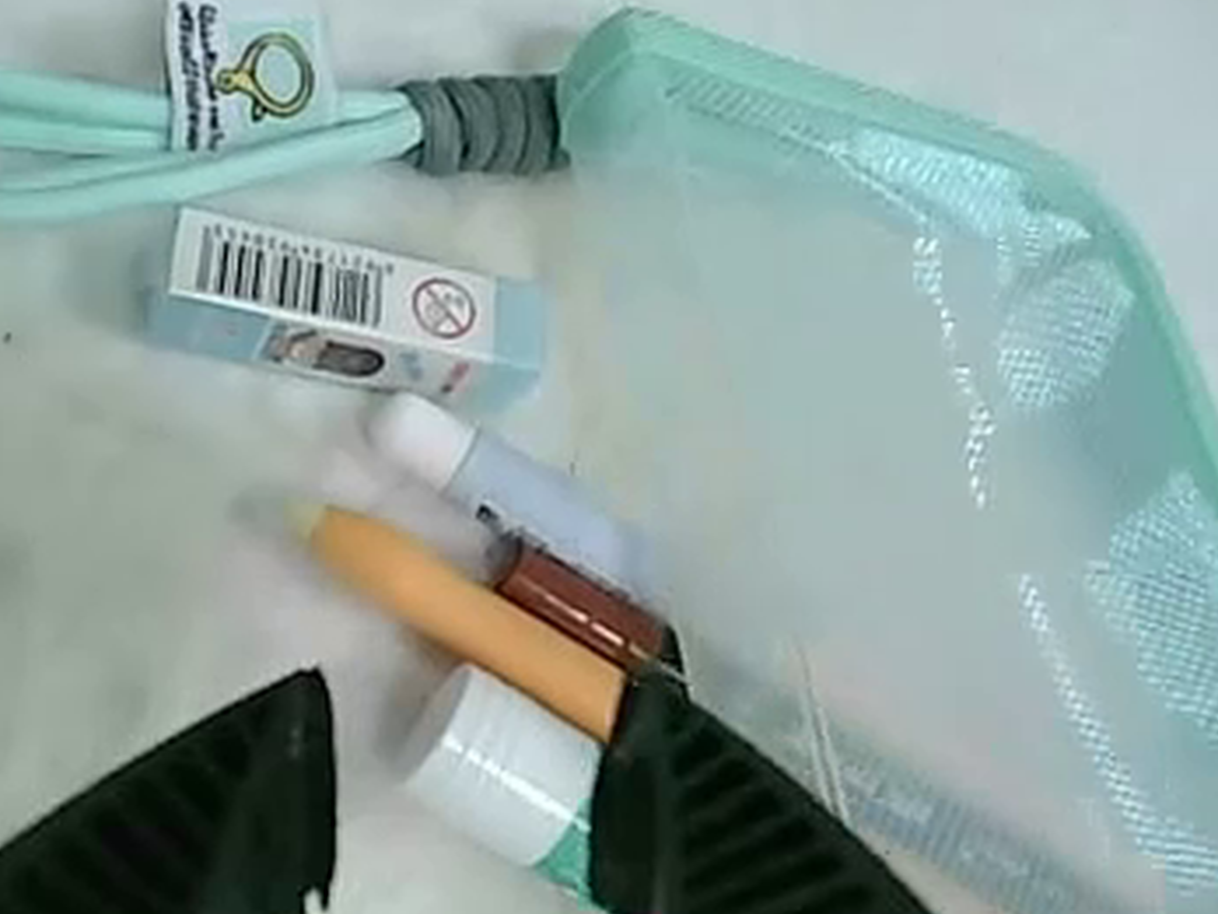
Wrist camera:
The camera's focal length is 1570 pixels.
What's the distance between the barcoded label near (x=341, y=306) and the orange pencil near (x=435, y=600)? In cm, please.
4 centimeters
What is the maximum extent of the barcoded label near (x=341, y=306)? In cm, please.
6 centimeters
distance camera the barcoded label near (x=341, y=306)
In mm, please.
226 millimeters
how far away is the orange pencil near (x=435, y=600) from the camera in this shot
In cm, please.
22 centimeters
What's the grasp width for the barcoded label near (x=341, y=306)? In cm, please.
2 centimeters
